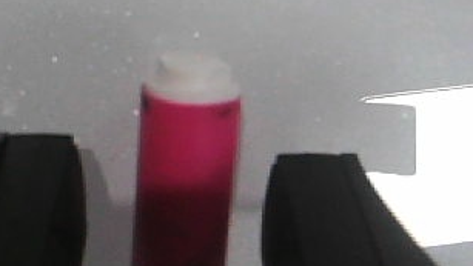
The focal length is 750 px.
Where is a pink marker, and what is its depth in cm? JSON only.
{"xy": [190, 99], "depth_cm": 10.8}
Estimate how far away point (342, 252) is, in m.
0.09
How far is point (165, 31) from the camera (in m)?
0.12
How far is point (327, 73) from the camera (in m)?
0.12
